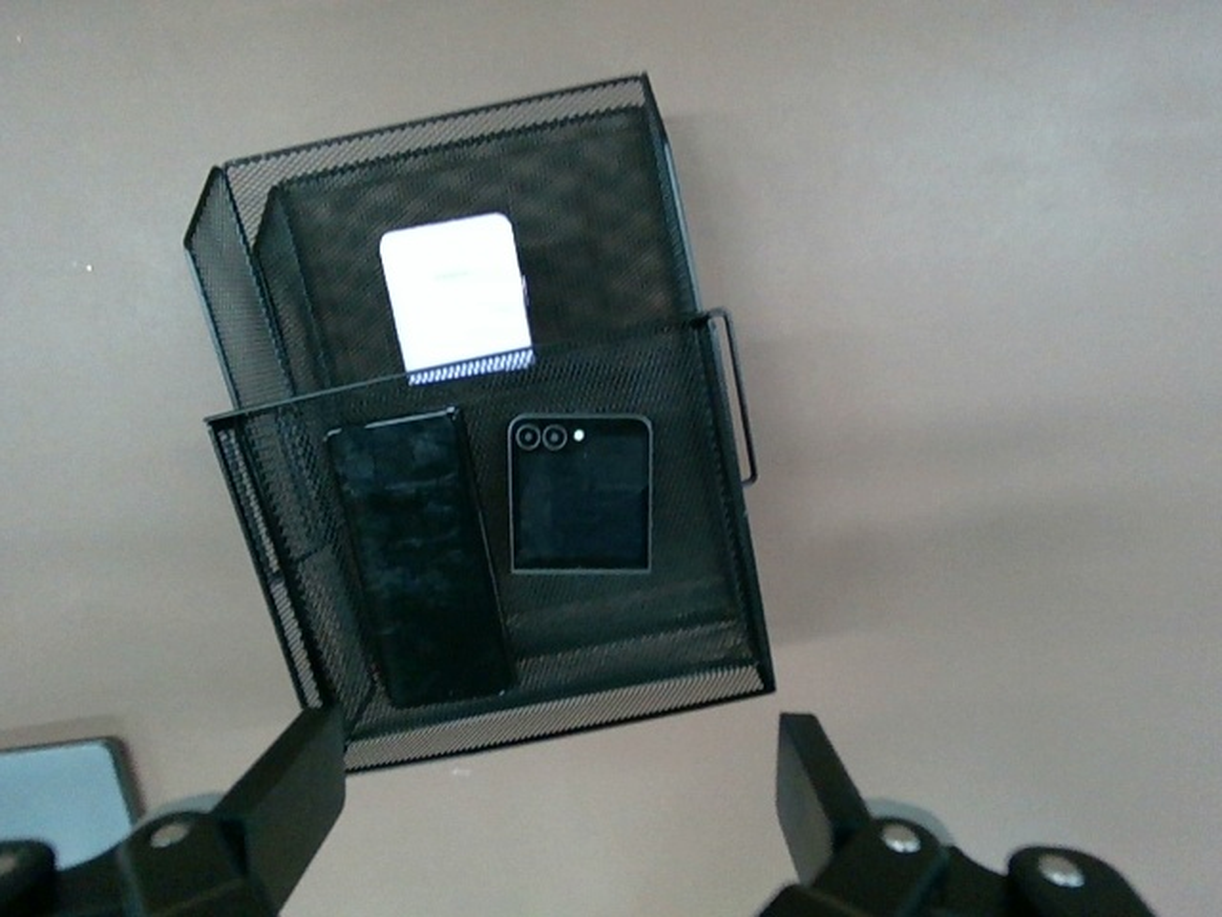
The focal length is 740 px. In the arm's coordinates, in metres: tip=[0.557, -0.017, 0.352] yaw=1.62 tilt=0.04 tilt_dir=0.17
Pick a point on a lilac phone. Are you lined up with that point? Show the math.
Lilac phone: pixel (455, 291)
Where the gripper would land: (588, 515)
Offset right in the picture ≈ -0.071 m
Offset up in the picture ≈ 0.116 m
Picture right, in the arm's axes = (cos(yaw), sin(yaw)) = (cos(1.62), sin(1.62)) = (-0.049, 0.999)
Picture up, in the arm's axes = (-sin(yaw), cos(yaw)) = (-0.999, -0.049)
Move = offset right × picture right + offset up × picture up = -0.071 × (-0.049, 0.999) + 0.116 × (-0.999, -0.049) = (-0.112, -0.077) m
Target = tip + move = (0.557, -0.017) + (-0.112, -0.077) = (0.445, -0.094) m
Length of the move = √((-0.112)² + (-0.077)²) = 0.136 m
Lined up (within 0.02 m)? 0.136 ≥ 0.02, so no
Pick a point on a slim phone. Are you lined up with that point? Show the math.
Slim phone: pixel (415, 553)
Where the gripper would land: (588, 515)
Offset right in the picture ≈ -0.089 m
Offset up in the picture ≈ -0.020 m
Picture right, in the arm's axes = (cos(yaw), sin(yaw)) = (cos(1.62), sin(1.62)) = (-0.049, 0.999)
Picture up, in the arm's axes = (-sin(yaw), cos(yaw)) = (-0.999, -0.049)
Move = offset right × picture right + offset up × picture up = -0.089 × (-0.049, 0.999) + (-0.020) × (-0.999, -0.049) = (0.024, -0.088) m
Target = tip + move = (0.557, -0.017) + (0.024, -0.088) = (0.581, -0.105) m
Length of the move = √(0.024² + (-0.088)²) = 0.091 m
Lined up (within 0.02 m)? 0.091 ≥ 0.02, so no
